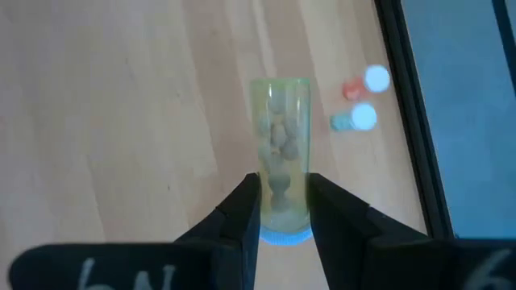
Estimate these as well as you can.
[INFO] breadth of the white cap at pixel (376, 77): 26mm.
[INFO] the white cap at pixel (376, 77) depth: 273mm.
